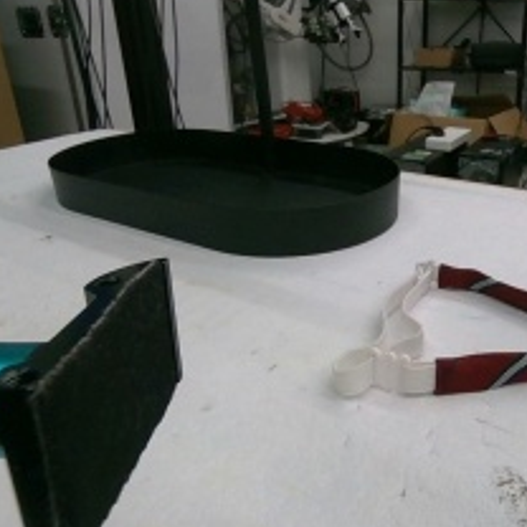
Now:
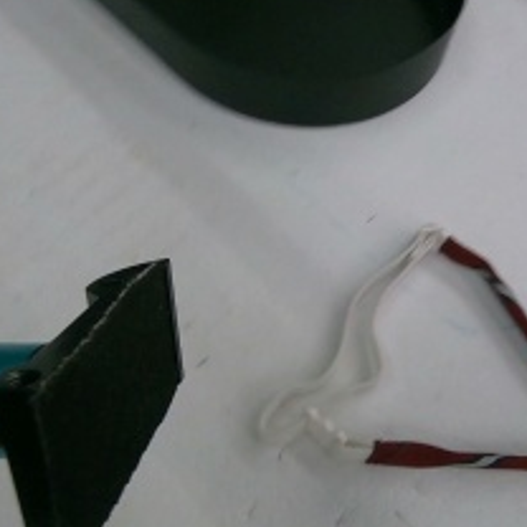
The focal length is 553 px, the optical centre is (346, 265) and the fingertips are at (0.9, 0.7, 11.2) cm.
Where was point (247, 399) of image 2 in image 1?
[317, 378]
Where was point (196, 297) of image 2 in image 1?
[258, 337]
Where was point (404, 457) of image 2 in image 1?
[463, 367]
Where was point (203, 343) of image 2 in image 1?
[271, 357]
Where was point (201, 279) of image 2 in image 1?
[260, 328]
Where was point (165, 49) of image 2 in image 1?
[203, 228]
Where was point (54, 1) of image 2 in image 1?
[117, 236]
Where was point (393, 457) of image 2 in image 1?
[455, 370]
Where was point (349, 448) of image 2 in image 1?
[416, 367]
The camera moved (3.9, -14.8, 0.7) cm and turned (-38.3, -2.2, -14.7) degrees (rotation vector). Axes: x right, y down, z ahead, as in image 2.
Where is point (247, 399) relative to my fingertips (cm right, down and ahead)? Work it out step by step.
Same point in image 1: (317, 378)
Lens distortion: small
Without the rotation = (317, 378) rotated by (38.3, 2.2, 14.7) degrees = (359, -19)
Parallax in y = -19 - 399 = -418 px
Pixels from centre = -19 - 265 = -284 px
Depth = (focal length × move down - pixels from centre × move ahead) / parallax = (553 × (-14.8) - (-284) × 0.7) / (-418) = (-8184.4 - (-198.8)) / (-418) = -7985.6 / (-418) = 19.1 cm
Right of the camera = (x - centre x) × depth / focal length = (247 - 346) × 19.1 / 553 = -3.4 cm
Down from the camera = (y - centre y) × depth / focal length = (399 - 265) × 19.1 / 553 = 4.6 cm
Offset = (right, down, depth) - fingertips = (-3.4, 4.6, 19.1) - (0.9, 0.7, 11.2) = (-4.3, 3.9, 7.9) cm
Between the fingers? no
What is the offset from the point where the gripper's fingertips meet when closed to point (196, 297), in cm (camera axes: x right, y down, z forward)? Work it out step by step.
Same point in image 1: (258, 337)
Lens distortion: small
Without the rotation = (258, 337) rotated by (38.3, 2.2, 14.7) degrees = (304, -89)
Parallax in y = -89 - 297 = -386 px
Pixels from centre = -89 - 265 = -354 px
Depth = (focal length × move down - pixels from centre × move ahead) / parallax = (553 × (-14.8) - (-354) × 0.7) / (-386) = (-8184.4 - (-247.8)) / (-386) = -7936.6 / (-386) = 20.6 cm
Right of the camera = (x - centre x) × depth / focal length = (196 - 346) × 20.6 / 553 = -5.6 cm
Down from the camera = (y - centre y) × depth / focal length = (297 - 265) × 20.6 / 553 = 1.2 cm
Offset = (right, down, depth) - fingertips = (-5.6, 1.2, 20.6) - (0.9, 0.7, 11.2) = (-6.5, 0.5, 9.4) cm
Between the fingers? no
